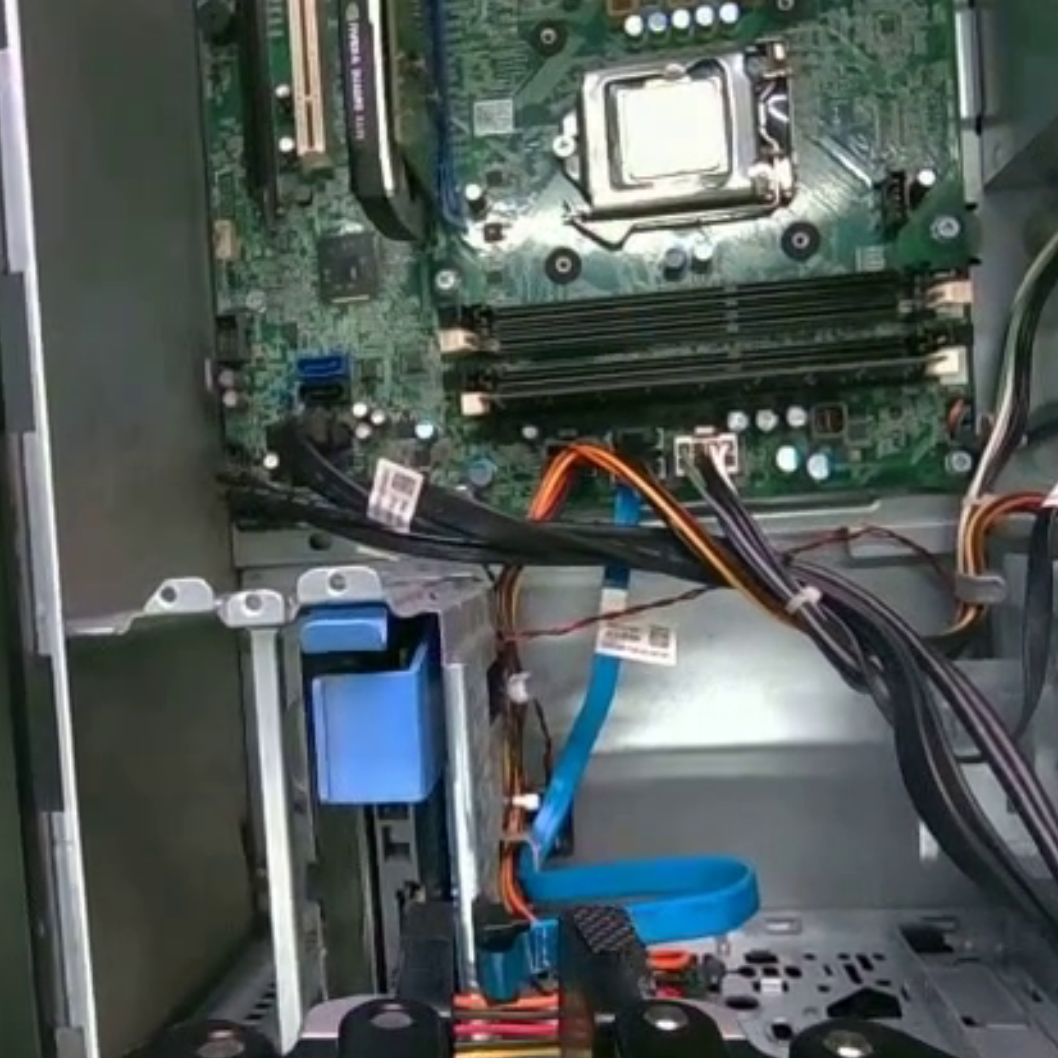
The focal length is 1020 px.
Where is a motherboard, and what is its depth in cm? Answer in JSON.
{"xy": [557, 188], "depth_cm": 33.4}
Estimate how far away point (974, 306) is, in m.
0.319
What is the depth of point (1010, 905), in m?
0.217
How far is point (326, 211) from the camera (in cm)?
34.7
